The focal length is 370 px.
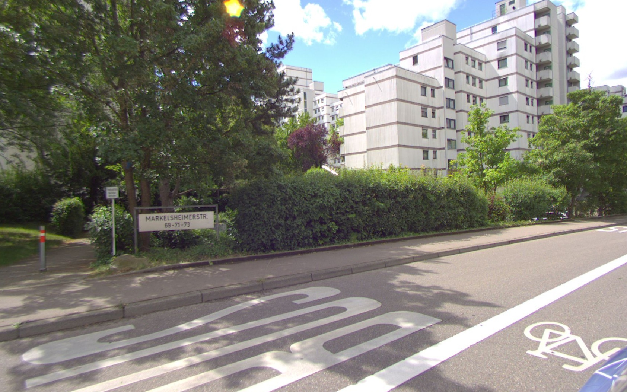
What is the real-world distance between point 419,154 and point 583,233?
114 feet

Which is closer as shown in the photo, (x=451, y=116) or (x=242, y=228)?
(x=242, y=228)

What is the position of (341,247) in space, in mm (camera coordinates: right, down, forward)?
(718, 1269, 9542)

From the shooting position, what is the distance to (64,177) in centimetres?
2378

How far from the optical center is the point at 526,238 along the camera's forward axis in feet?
40.1

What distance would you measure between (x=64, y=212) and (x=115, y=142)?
17.5 metres

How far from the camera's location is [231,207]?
9066 mm

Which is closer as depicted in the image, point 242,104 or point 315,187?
point 242,104

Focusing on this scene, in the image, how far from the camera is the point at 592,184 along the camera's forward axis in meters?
22.3

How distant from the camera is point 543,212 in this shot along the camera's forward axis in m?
18.9

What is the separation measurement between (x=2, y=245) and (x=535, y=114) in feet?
222

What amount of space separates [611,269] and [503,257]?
78.2 inches

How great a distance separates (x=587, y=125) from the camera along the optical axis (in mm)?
23626

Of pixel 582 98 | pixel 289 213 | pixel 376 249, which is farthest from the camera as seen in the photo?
pixel 582 98

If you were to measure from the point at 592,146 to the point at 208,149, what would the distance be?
23488 millimetres

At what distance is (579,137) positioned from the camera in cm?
2196

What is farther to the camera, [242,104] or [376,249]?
[376,249]

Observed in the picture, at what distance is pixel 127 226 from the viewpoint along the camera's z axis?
8.21 m

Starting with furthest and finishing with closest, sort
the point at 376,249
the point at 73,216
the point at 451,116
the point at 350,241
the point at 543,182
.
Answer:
the point at 451,116
the point at 73,216
the point at 543,182
the point at 350,241
the point at 376,249

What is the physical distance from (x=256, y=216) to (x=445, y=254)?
4723 millimetres

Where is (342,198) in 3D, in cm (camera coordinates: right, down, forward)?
(78, 8, 990)

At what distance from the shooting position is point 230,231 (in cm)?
927

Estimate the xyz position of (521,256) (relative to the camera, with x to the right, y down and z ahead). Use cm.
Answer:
(503, 141, 903)
